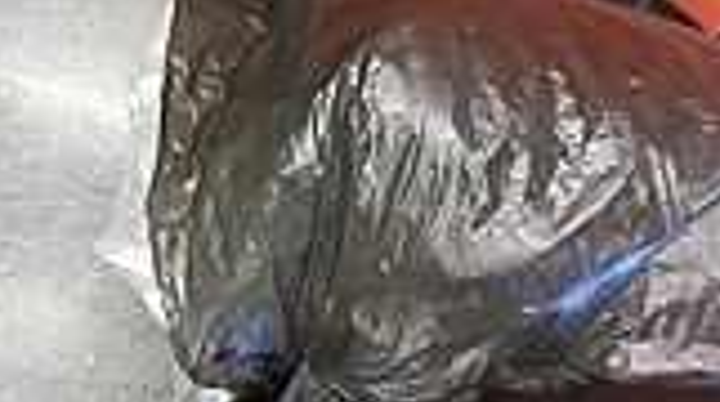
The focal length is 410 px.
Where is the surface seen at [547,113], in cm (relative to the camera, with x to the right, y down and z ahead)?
(5.7, -2.6, 12.2)

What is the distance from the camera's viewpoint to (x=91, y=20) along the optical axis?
0.254 metres

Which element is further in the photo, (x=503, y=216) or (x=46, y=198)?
(x=46, y=198)

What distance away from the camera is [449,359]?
5.05 inches

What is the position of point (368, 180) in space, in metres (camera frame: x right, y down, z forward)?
(0.003, -0.006, 0.122)

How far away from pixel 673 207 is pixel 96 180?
28.1 centimetres

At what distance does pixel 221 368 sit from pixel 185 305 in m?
0.023

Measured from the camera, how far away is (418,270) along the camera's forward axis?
0.407 ft

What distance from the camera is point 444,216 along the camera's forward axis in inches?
4.80

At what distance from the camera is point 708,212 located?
0.120 metres

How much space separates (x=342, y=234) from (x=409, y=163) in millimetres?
30

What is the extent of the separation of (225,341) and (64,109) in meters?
0.202

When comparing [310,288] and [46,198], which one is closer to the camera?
[310,288]

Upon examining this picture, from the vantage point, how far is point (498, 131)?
12.2 centimetres

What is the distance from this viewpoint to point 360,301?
12.6 centimetres

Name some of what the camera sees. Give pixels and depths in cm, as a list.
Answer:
- shiny bag (458, 194): 12.1 cm

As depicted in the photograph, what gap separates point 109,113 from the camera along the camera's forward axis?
252mm
